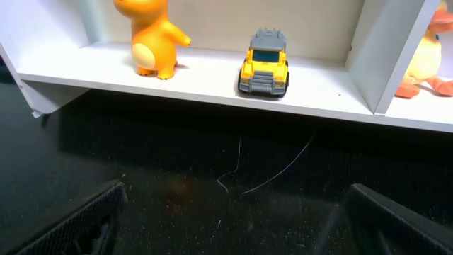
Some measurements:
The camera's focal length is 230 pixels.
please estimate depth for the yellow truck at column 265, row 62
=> 26.8 cm.
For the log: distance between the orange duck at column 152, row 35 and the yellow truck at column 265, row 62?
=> 15.7 cm.
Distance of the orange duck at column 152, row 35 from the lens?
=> 30.7 cm.
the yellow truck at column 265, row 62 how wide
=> 5.2 cm.
